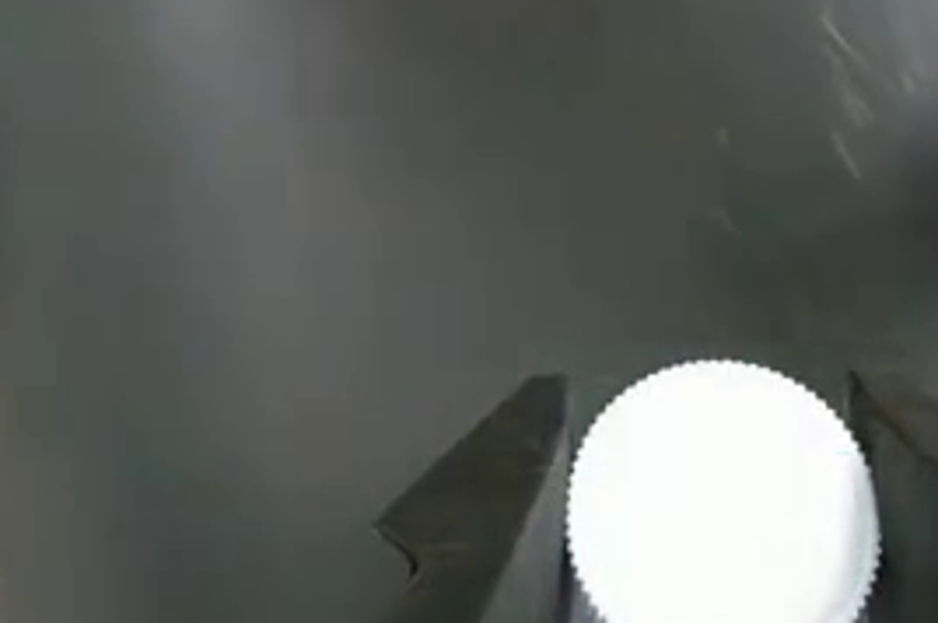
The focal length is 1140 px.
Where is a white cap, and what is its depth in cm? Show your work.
Location: (719, 484)
Endpoints: (568, 533), (876, 533)
Apparent size = 876 - 568 = 308 px
Real size ≈ 2.4 cm
Distance from the camera = focal length · real size / apparent size = 1140 · 2.4 / 308 = 8.9 cm
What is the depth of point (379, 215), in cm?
31.9
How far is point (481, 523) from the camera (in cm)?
7.5
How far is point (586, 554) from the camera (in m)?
0.086
